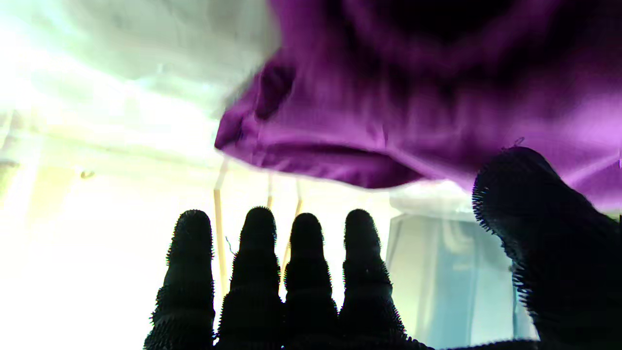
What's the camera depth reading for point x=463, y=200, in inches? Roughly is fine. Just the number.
16
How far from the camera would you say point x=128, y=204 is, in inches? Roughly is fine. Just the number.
15
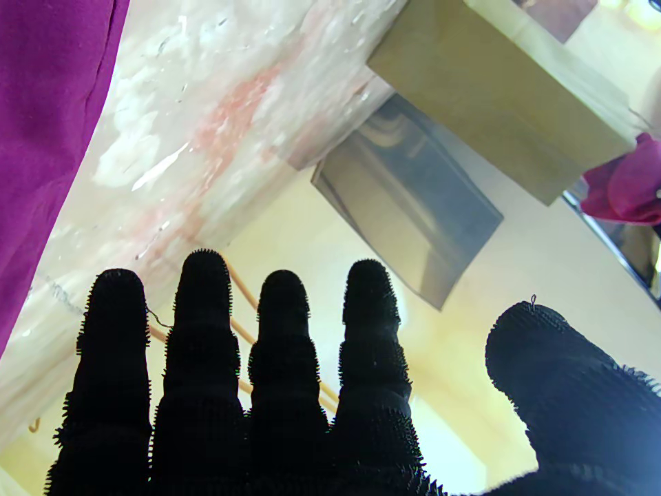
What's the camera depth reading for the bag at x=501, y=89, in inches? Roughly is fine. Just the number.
17
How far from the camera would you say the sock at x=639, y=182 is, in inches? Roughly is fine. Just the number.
19
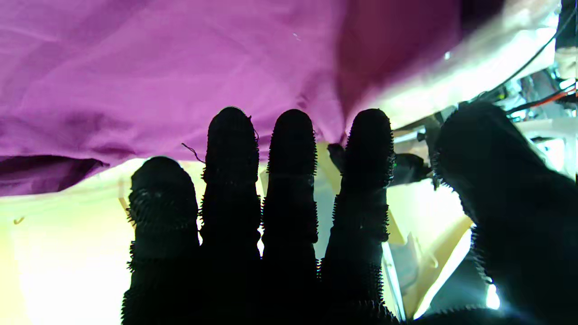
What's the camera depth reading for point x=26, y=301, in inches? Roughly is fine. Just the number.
18
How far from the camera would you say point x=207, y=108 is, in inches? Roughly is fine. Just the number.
9
